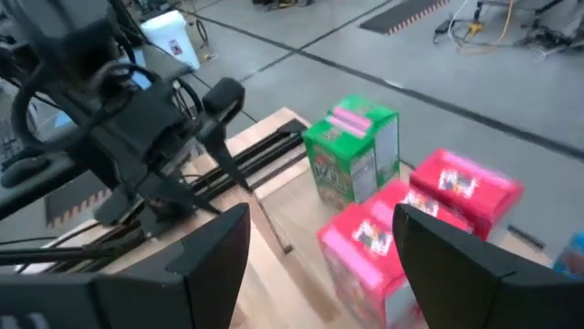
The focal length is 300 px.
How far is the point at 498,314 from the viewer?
0.06m

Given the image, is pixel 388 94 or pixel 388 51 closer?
pixel 388 94

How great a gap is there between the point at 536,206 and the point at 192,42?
4.45 metres

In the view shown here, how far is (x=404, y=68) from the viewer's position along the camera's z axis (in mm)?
2441

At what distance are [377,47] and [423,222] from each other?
309.0cm

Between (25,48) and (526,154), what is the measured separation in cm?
191.4

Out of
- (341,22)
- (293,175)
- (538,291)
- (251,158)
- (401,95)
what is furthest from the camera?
(341,22)

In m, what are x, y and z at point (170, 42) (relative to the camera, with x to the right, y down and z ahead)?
(-1.472, -1.442, 3.405)

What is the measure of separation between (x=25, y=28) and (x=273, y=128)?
0.62 m

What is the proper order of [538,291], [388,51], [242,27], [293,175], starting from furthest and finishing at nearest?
1. [242,27]
2. [388,51]
3. [293,175]
4. [538,291]

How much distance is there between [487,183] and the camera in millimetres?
227

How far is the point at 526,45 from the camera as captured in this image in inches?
88.08

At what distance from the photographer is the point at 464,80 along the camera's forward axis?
6.912ft

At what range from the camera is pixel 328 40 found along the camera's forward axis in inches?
128.82

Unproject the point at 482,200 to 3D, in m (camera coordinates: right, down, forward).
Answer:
(0.139, 0.025, 0.218)

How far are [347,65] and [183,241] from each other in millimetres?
2867

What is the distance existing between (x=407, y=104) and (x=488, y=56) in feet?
2.73

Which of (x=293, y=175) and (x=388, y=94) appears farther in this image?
(x=388, y=94)

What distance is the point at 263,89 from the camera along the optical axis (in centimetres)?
281.5

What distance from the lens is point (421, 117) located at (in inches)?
76.19

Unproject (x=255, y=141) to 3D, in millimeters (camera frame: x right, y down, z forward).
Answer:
(-113, -69, 801)

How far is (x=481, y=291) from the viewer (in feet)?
0.20

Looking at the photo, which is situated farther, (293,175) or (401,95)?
(401,95)
